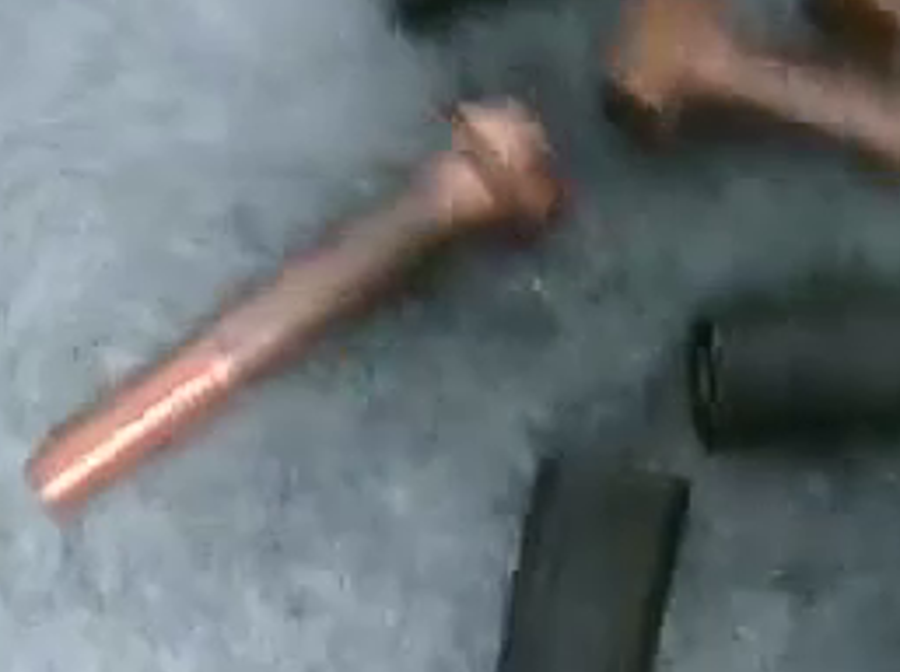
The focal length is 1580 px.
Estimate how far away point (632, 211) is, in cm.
19.4
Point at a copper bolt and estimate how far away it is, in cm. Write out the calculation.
Position in the image: (302, 309)
Endpoints: (39, 448), (543, 138)
Size in the image = sqrt((543 - 39)**2 + (448 - 138)**2) = 592 px
Real size ~ 7.2 cm
Distance = focal length * real size / size in the image = 1580 * 7.2 / 592 = 19.2 cm
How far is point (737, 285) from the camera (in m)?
0.193
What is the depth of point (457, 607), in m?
0.198
